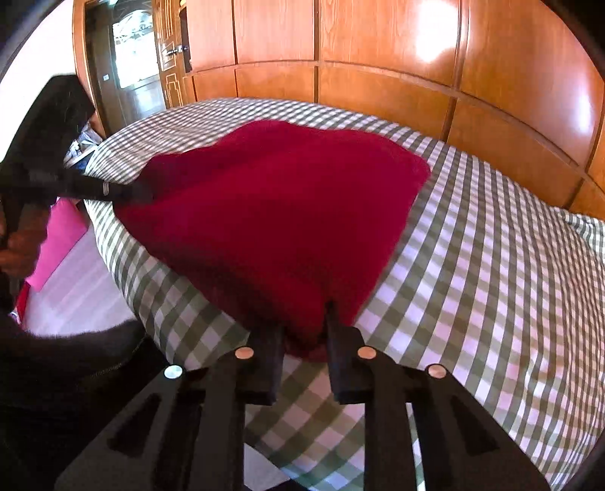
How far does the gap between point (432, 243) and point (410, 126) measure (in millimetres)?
448

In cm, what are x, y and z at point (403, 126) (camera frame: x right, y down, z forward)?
(25.5, -32.7, 48.8)

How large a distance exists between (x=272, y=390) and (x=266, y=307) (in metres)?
0.047

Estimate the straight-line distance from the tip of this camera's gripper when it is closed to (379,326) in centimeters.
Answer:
6.2

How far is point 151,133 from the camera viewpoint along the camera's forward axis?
1.659 ft

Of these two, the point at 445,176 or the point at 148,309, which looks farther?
the point at 445,176

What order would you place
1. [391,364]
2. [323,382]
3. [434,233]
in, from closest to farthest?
1. [391,364]
2. [323,382]
3. [434,233]

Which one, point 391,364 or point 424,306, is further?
point 424,306

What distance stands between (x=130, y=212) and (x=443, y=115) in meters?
0.620

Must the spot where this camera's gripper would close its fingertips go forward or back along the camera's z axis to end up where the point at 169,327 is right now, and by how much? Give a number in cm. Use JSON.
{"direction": "forward", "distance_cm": 3.5}

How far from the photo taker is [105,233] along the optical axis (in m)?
0.252

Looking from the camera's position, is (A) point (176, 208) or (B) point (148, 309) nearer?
(A) point (176, 208)

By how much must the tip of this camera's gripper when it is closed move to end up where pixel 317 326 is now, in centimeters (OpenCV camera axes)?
(0.6, -0.4, -2.3)

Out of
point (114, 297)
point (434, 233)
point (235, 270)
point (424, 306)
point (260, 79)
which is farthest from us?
point (114, 297)

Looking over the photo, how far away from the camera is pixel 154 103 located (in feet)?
7.713

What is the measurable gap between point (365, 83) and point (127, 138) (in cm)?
71.7

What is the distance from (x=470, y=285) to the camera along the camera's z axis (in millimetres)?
178

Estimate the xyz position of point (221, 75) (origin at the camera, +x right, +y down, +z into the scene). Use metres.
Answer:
(-0.351, -0.792, 0.756)

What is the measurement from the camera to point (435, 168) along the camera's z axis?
334 millimetres

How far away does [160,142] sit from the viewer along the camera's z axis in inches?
17.20

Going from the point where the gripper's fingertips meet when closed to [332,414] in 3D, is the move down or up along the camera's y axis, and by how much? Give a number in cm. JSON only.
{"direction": "down", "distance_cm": 6.3}

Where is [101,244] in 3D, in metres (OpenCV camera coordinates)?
(-0.291, -0.018, 0.250)

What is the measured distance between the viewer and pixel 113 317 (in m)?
0.760

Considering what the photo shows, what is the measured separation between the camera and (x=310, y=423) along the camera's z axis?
4.76 inches

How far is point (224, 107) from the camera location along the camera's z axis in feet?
2.042

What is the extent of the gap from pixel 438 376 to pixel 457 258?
0.182 metres

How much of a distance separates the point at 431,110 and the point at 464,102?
0.308 ft
